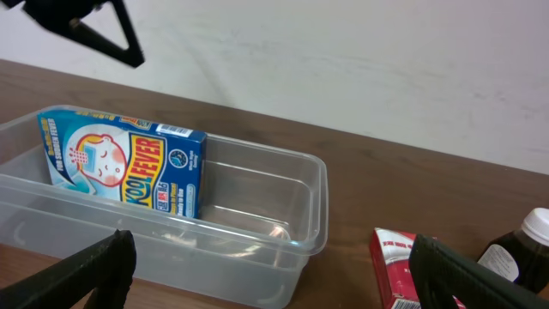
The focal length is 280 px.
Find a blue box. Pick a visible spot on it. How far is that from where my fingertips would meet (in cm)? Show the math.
Where the fingertips would meet: at (271, 255), depth ≈ 9.5 cm
Blue box: at (126, 159), depth ≈ 28.7 cm
Forward = object depth − fingertip depth = 28.7 − 9.5 = 19.2 cm
Right of the fingertips ≈ -15.0 cm
Down from the fingertips ≈ -2.9 cm
Straight-line distance = √(forward² + right² + down²) = √(19.2² + (-15.0)² + (-2.9)²) = 24.5 cm
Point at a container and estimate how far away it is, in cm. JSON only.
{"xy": [232, 256], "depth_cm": 21.7}
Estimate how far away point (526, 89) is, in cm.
50.1
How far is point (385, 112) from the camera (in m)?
0.57
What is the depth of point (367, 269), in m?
0.31
